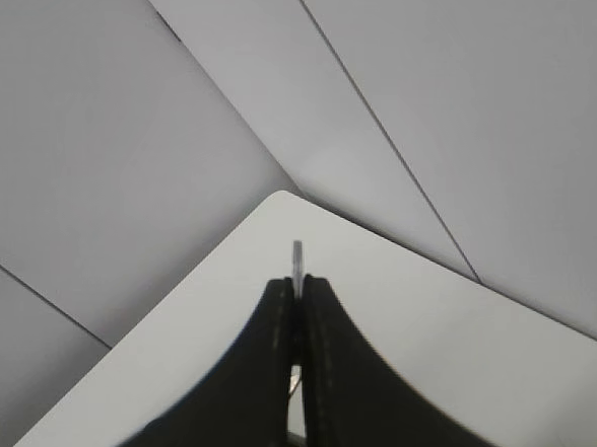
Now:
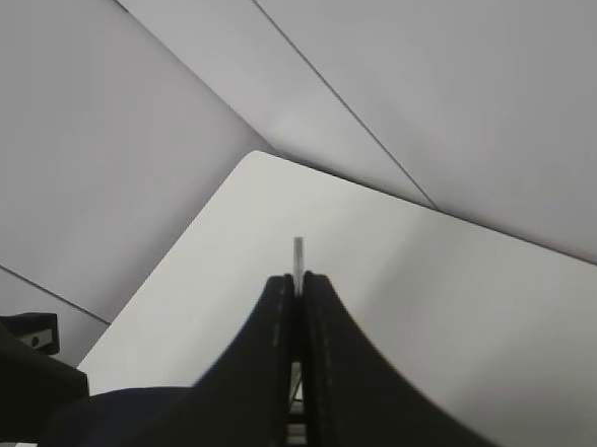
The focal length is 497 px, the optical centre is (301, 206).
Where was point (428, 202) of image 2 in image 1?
[474, 276]
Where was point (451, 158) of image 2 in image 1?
[518, 239]
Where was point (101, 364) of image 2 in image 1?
[96, 389]
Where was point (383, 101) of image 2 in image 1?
[457, 174]
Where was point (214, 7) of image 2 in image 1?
[289, 57]
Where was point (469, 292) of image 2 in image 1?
[516, 376]
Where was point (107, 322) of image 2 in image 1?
[108, 346]
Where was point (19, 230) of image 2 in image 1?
[36, 241]
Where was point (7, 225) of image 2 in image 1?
[25, 234]
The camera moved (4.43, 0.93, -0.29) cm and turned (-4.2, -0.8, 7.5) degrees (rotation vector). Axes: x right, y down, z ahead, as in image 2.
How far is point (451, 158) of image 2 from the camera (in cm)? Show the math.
Match in image 1: (518, 239)
Lens distortion: small
Without the rotation = (518, 239) rotated by (4.2, 0.8, -7.5) degrees = (526, 173)
Disparity in x = 526 − 451 = 75 px
Pixels from centre = 526 − 301 = 225 px
Depth = (focal length × move right − pixels from centre × move ahead) / disparity = (497 × 4.43 − 225 × (-0.29)) / 75 = (2201.71 − (-65.25)) / 75 = 2266.96 / 75 = 30.2 cm
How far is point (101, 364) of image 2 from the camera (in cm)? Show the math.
Match in image 1: (96, 389)
Lens distortion: small
Without the rotation = (96, 389) rotated by (4.2, 0.8, -7.5) degrees = (132, 372)
Disparity in x = 132 − 101 = 31 px
Pixels from centre = 132 − 301 = -169 px
Depth = (focal length × move right − pixels from centre × move ahead) / disparity = (497 × 4.43 − (-169) × (-0.29)) / 31 = (2201.71 − 49.01) / 31 = 2152.7 / 31 = 69.4 cm
